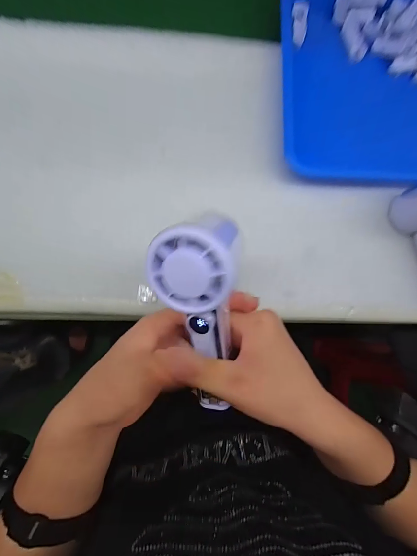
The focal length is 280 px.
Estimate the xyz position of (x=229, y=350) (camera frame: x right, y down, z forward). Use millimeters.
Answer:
(17, 59, 224)

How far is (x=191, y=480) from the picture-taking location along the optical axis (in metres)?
0.285

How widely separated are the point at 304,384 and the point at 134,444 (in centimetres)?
23.7

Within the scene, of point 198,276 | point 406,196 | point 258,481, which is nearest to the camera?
point 198,276

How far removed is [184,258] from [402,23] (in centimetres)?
44.5

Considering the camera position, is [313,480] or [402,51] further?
[402,51]

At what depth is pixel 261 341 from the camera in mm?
213

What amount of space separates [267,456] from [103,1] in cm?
143.9

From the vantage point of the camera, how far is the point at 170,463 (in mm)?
319

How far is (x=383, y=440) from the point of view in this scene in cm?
25.1

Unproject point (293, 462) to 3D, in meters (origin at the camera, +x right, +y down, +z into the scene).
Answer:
(0.089, 0.194, 0.290)

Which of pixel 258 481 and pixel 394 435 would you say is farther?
pixel 258 481

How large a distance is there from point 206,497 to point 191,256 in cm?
23.8

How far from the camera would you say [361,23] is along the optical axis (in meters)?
0.376

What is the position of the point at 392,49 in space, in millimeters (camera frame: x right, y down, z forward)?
(234, -291, 374)

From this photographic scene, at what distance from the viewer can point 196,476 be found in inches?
11.36

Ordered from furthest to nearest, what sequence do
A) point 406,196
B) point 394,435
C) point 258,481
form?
1. point 406,196
2. point 258,481
3. point 394,435

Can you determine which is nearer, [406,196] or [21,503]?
[21,503]

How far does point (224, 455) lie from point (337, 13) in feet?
1.843

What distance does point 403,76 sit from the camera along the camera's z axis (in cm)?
38.7

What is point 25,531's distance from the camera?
8.80 inches

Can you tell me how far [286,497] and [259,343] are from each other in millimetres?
165

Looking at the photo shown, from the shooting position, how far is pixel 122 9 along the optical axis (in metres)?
1.060
